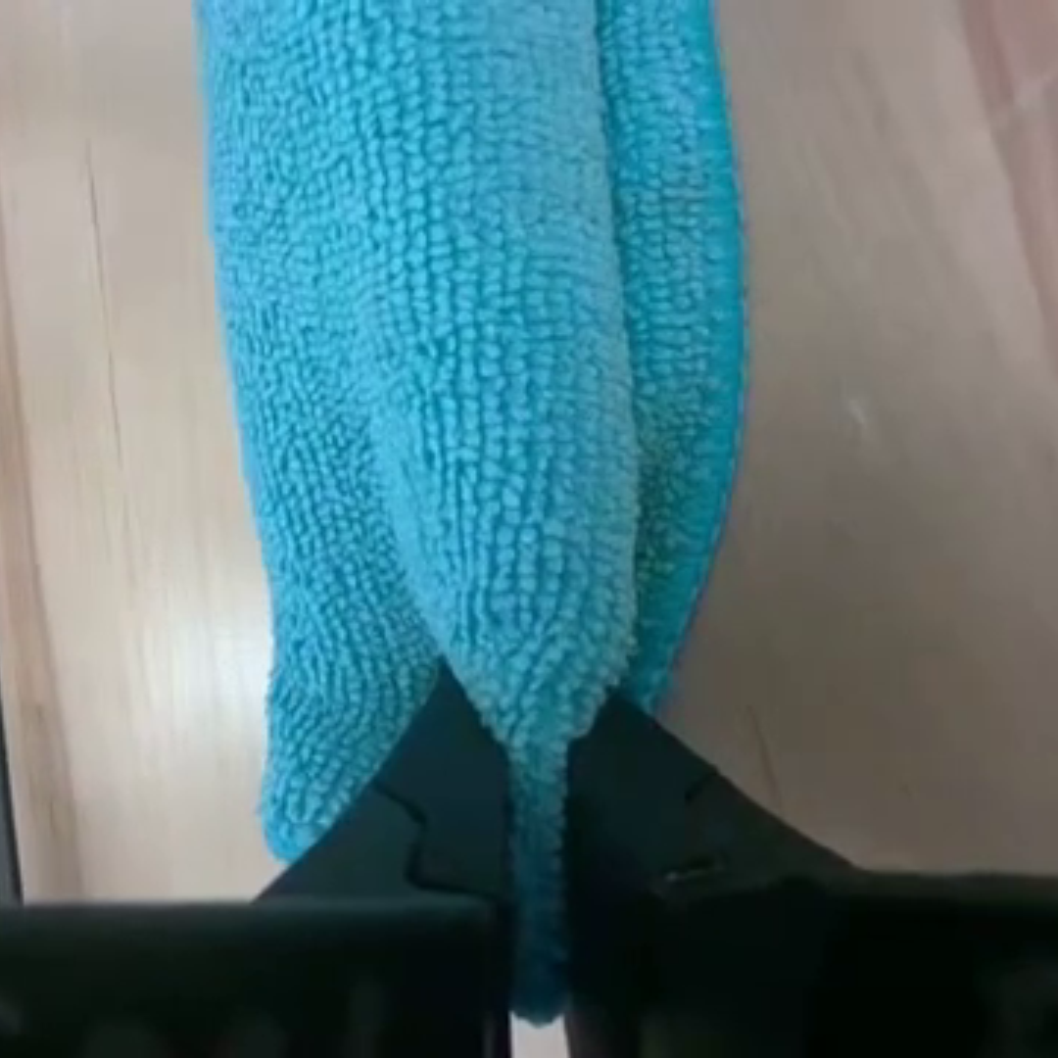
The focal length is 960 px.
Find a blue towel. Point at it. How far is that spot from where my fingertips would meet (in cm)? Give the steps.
Where the fingertips would meet: pixel (498, 695), depth ≈ 10.9 cm
Blue towel: pixel (477, 216), depth ≈ 9.6 cm
Ahead = object depth - fingertip depth = 9.6 - 10.9 = -1.3 cm
Right of the fingertips ≈ -0.3 cm
Down from the fingertips ≈ -5.0 cm
Distance = √(ahead² + right² + down²) = √((-1.3)² + (-0.3)² + (-5.0)²) = 5.2 cm
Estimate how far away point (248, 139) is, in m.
0.114
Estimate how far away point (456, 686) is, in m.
0.094
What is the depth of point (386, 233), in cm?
9.9
